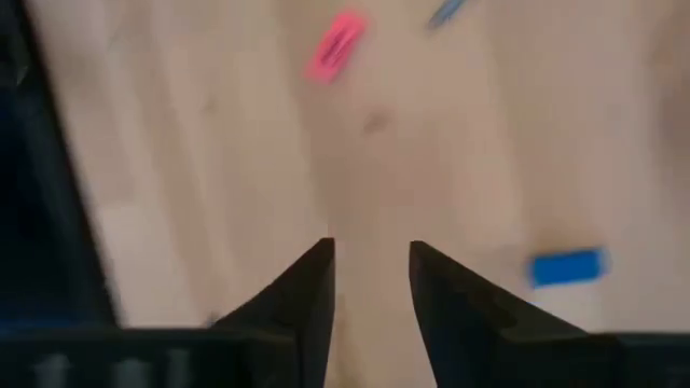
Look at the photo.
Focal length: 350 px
How much farther away does point <42, 157> sit than point <541, 37> in centimeters? Leave out the unit. -> 4.7
Estimate how far from the lens point <261, 26> is. (Unit: centimeters) Leave out the unit. -> 25.1
What's the depth to point <271, 194> in centimeters? Leave out the unit. -> 26.4
Estimate, in the real 3D scene, the distance from point <42, 157> to point <378, 274>. (Unit: centimeters) Leave out the unit. -> 28.2
At what distance from the camera does point <526, 282> appear in centimeters? Leave out the unit. -> 24.9
Distance of point <378, 274> from the lens in centimeters? Leave out the unit. -> 26.1
Point <473, 207> is how far from the camera in centimeters? Leave out the unit. -> 24.8
